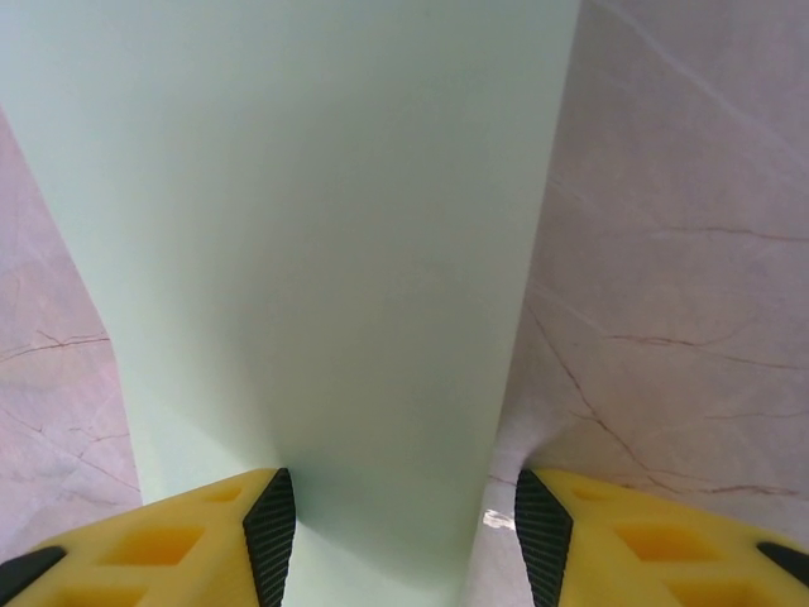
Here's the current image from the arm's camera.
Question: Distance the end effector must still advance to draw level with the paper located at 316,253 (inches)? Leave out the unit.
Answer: 0.5

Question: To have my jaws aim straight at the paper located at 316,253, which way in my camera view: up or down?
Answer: up

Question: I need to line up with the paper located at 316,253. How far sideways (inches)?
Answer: left by 0.6

